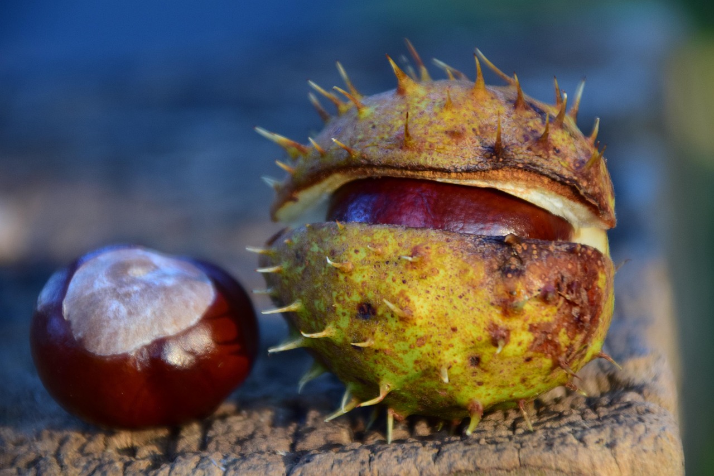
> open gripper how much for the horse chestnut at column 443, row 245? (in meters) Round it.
0.05 meters
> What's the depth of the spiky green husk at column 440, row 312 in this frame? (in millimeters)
136 millimeters
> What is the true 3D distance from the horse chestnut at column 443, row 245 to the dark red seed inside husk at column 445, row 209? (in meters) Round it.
0.01 meters
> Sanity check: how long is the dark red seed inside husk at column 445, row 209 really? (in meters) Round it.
0.04 meters
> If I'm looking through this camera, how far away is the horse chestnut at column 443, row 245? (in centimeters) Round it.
14 centimeters
